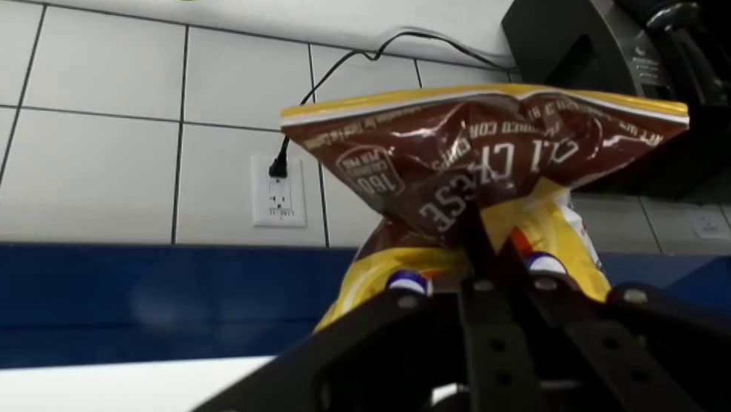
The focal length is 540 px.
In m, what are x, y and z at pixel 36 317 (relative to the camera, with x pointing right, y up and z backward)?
(-0.177, -0.060, -0.301)

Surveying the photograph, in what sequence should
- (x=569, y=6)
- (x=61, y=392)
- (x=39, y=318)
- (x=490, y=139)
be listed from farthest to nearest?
(x=569, y=6)
(x=61, y=392)
(x=39, y=318)
(x=490, y=139)

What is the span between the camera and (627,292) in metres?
0.120

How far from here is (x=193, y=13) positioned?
87.6 cm

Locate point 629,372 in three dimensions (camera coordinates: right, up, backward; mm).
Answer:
(43, -27, -88)

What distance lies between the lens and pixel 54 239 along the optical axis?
2.185 feet

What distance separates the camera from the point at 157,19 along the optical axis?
87.8 centimetres

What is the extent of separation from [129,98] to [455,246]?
75.7 cm

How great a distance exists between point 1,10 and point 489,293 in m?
0.937

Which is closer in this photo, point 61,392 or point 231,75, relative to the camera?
point 61,392

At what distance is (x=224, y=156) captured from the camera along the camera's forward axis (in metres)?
0.791

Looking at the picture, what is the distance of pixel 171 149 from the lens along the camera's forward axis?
0.772 m

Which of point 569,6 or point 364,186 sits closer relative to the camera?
point 364,186

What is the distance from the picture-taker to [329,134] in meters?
0.145

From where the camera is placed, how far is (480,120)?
14.0cm

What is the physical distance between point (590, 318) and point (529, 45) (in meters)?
0.869

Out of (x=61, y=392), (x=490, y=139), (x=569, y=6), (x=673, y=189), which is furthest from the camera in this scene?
(x=673, y=189)

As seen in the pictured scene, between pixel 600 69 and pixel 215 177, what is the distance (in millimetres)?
554

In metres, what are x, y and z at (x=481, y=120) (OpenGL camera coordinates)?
(0.030, 0.022, -0.140)

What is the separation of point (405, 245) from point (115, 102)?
29.20 inches

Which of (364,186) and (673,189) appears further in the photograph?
(673,189)

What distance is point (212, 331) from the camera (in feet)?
1.065

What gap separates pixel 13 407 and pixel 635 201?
91.9 centimetres
